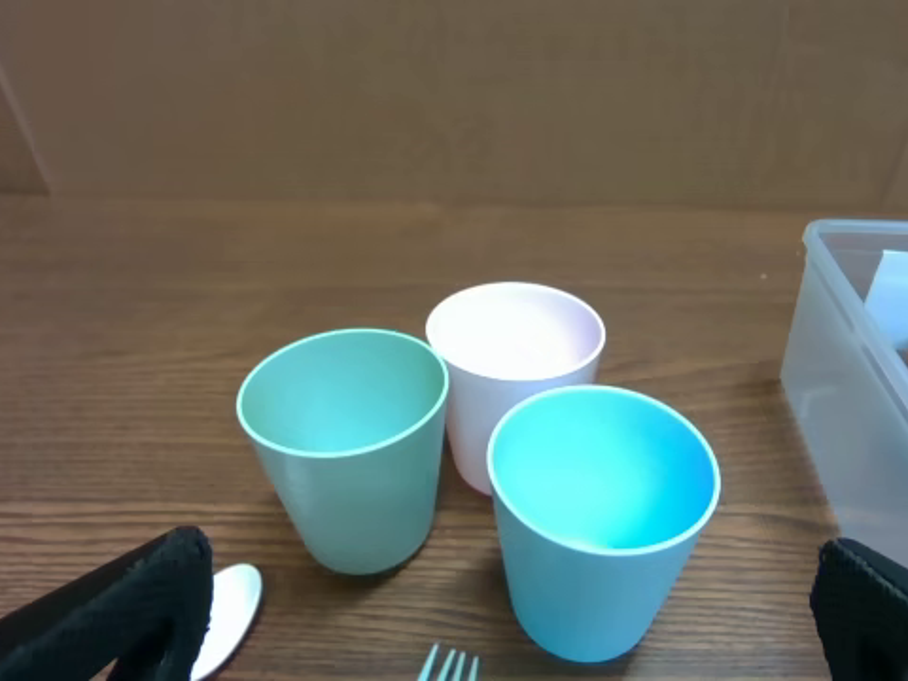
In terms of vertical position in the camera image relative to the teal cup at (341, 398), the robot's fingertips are further down.
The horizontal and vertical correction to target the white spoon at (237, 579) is 115 mm left and 125 mm down.
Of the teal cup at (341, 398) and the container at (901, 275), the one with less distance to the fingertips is the teal cup.
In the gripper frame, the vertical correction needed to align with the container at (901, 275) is 41 mm down.
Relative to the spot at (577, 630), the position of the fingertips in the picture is higher.
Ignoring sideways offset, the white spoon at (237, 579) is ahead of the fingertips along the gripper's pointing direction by 111 mm.
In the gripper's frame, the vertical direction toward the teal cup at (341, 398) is down.
